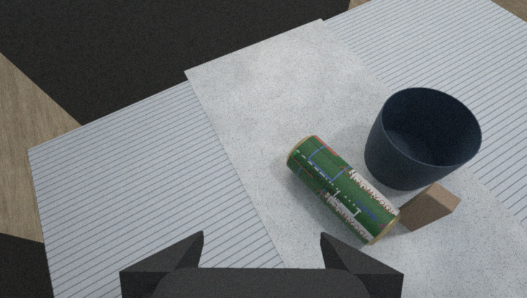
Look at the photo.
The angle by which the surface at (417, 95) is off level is 90°.
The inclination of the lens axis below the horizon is 61°.
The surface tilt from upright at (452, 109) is 1°.
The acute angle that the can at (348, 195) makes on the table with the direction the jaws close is 50°.
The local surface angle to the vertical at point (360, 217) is 48°.
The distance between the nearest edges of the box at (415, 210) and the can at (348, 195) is 5 millimeters.
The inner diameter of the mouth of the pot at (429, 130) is 99 millimeters.
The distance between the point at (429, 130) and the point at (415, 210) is 126 millimeters.
